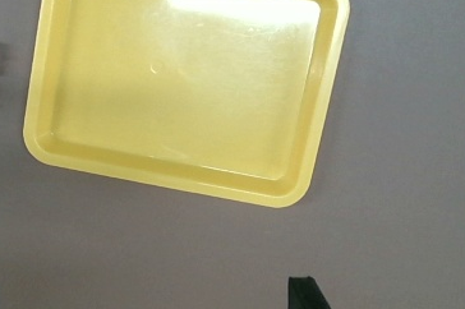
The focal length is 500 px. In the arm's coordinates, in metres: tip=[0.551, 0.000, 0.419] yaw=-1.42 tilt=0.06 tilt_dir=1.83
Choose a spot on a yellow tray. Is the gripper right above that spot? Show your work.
Yellow tray: pixel (38, 119)
Going straight down, the gripper lands at: (185, 113)
Error right in the image: about -0.166 m
Error up in the image: about -0.002 m
Image right, in the arm's axes = (cos(yaw), sin(yaw)) = (cos(-1.42), sin(-1.42)) = (0.150, -0.989)
Image up, in the arm's axes = (-sin(yaw), cos(yaw)) = (0.989, 0.150)
Move = error right * image right + error up * image up = -0.166 * (0.150, -0.989) + (-0.002) * (0.989, 0.150) = (-0.027, 0.164) m
Goal = tip + move = (0.551, 0.000) + (-0.027, 0.164) = (0.524, 0.164) m
Distance to move = sqrt((-0.027)^2 + 0.164^2) = 0.166 m
Lined up (within 0.02 m)? 0.166 >= 0.02, so no
